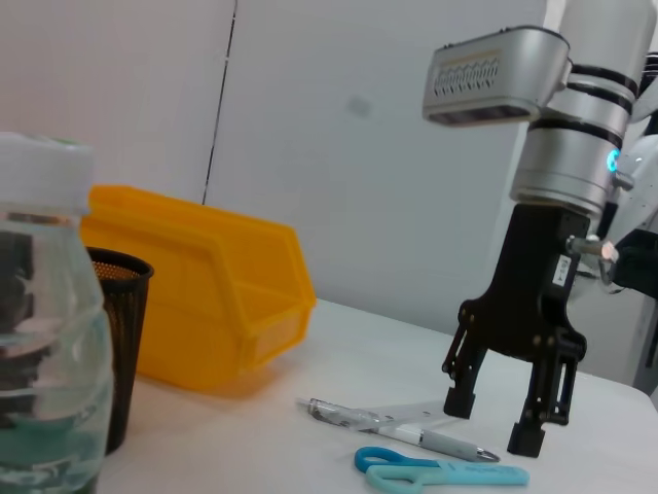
Query: Does the gap between the lens and point (429, 281) exceed 80 in?
Result: No
Query: does the camera sit more than 40 in from point (189, 409)
Result: No
Query: depth from camera for point (128, 406)
Result: 14.5 in
